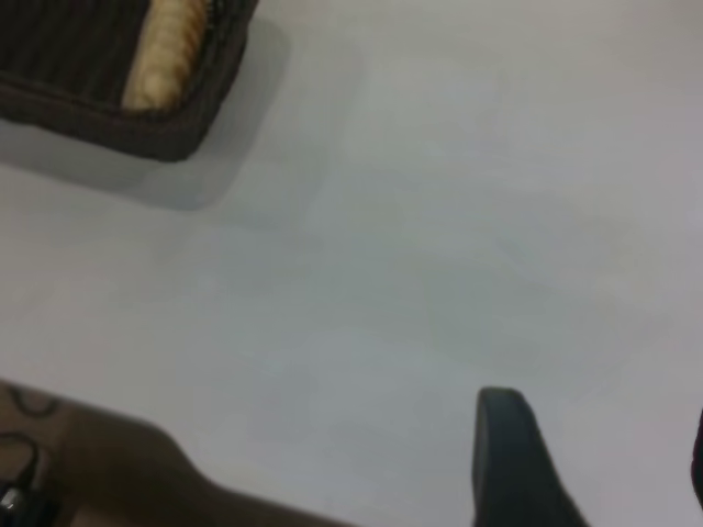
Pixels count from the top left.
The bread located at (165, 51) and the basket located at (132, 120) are three inches apart.
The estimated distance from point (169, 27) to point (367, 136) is seven inches.
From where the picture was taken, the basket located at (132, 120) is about seventeen inches away.
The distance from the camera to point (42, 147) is twenty inches.
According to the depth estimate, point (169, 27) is nineteen inches from the camera.
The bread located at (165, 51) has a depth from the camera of eighteen inches.
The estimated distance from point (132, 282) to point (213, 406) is four inches.
